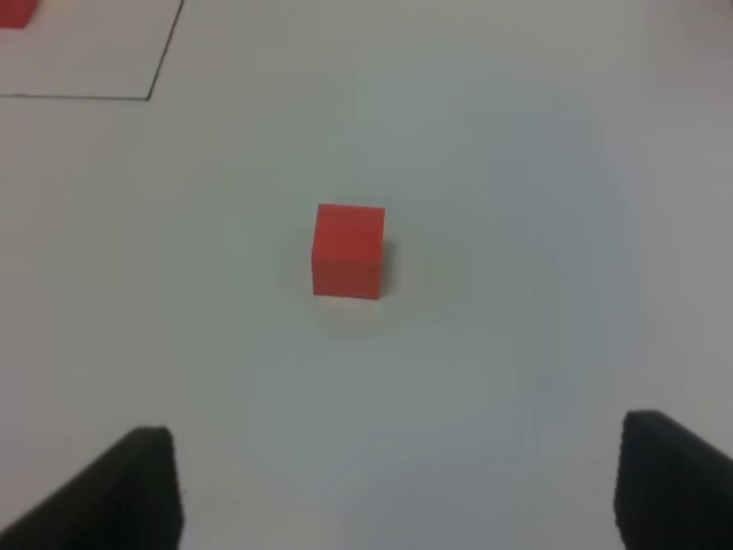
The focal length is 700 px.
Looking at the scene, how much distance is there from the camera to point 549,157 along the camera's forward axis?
496mm

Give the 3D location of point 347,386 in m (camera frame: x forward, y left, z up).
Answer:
(0.381, 0.012, -0.061)

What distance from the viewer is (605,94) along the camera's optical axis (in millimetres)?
540

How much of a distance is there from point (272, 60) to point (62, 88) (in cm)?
15.8

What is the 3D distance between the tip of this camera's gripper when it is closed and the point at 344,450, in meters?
0.246

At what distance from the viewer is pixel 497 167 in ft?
1.600

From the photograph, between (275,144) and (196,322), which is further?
(275,144)

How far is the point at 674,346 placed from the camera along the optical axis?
15.86 inches

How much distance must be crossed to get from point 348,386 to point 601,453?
0.136 metres

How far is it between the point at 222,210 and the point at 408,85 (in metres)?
0.184

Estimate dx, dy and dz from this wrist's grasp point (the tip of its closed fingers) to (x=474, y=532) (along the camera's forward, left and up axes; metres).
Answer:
(0.216, -0.048, -0.093)

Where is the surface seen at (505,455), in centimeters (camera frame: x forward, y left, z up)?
(36.0, -7.0, -9.2)

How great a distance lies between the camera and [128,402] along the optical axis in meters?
0.372

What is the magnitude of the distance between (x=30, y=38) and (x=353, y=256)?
359mm

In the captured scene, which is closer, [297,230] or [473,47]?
[297,230]

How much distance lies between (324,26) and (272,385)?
13.28 inches

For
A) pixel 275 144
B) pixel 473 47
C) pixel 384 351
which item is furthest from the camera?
pixel 473 47

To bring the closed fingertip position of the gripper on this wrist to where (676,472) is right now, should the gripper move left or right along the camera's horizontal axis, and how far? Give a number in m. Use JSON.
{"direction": "right", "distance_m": 0.040}

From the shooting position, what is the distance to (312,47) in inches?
22.32

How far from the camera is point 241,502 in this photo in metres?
0.342

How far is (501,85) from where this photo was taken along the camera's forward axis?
0.544 metres

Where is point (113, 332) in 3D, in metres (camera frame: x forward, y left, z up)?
(0.398, 0.144, -0.032)

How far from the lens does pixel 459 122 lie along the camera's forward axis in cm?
51.6

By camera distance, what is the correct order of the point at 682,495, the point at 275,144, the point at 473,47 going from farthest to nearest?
the point at 473,47 > the point at 275,144 > the point at 682,495

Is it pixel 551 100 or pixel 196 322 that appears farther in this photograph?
pixel 551 100

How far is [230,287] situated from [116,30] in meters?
0.284

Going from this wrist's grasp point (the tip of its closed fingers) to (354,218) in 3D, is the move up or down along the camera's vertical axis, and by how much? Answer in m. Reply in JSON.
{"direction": "up", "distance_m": 0.064}
